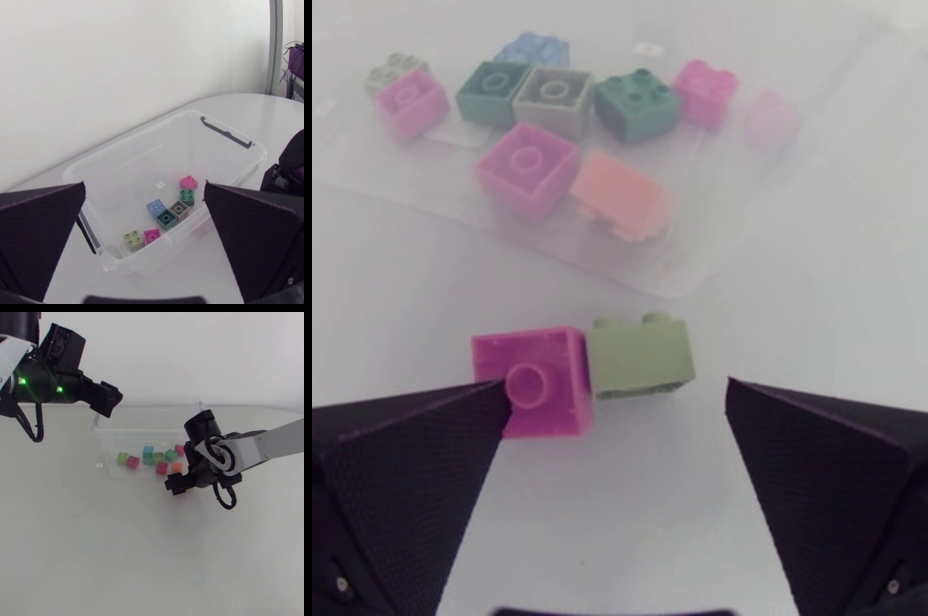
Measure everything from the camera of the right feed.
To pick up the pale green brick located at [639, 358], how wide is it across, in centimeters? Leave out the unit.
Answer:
2
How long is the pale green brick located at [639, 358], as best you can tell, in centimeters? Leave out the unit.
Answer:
3
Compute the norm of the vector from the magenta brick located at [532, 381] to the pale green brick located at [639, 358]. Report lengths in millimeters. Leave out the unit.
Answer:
30
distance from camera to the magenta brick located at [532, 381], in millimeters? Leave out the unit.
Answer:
103
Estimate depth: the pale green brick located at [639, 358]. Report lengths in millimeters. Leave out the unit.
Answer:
99
